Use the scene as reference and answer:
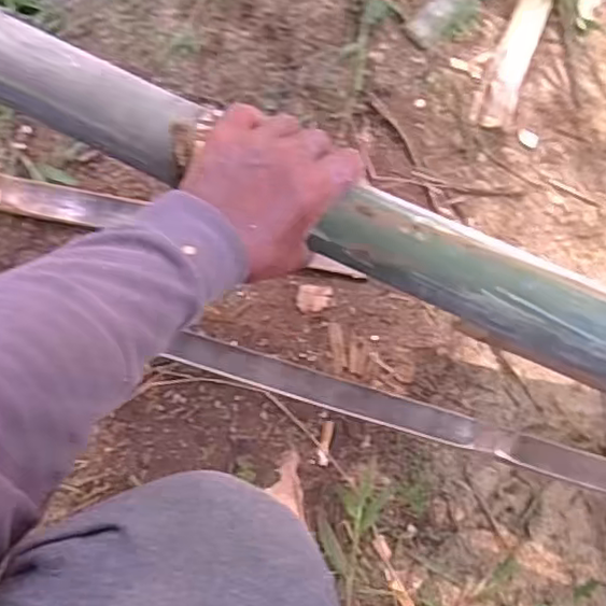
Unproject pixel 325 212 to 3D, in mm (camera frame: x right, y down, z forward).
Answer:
(16, -59, 472)

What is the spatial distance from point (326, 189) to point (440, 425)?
19.1cm

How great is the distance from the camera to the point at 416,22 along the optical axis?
31.40 inches

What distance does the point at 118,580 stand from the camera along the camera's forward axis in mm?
222

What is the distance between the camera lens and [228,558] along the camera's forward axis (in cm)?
23.0

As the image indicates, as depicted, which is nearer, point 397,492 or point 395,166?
point 397,492

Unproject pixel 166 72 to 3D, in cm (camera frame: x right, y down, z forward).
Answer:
(-14.5, -24.3, 78.4)

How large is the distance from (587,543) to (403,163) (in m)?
0.42

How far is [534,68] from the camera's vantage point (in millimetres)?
786

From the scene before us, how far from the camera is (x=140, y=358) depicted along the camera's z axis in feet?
1.24

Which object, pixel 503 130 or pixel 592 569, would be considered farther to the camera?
pixel 503 130

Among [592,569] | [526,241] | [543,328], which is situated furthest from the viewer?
[526,241]

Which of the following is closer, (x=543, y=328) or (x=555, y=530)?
(x=543, y=328)

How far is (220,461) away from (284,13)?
49.9cm

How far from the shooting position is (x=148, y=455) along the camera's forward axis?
2.092ft

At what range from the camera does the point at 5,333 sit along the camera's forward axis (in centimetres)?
30.7

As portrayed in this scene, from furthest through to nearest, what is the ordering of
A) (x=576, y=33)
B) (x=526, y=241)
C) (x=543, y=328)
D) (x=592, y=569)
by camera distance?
(x=576, y=33) > (x=526, y=241) > (x=592, y=569) > (x=543, y=328)

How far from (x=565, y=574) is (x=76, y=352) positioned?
1.578 ft

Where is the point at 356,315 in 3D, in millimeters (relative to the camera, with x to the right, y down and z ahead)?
(54, 14, 679)

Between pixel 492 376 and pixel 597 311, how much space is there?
8.76 inches

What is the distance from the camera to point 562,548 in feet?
1.94

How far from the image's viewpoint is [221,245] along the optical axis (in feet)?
1.40

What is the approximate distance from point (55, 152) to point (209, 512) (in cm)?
60.3
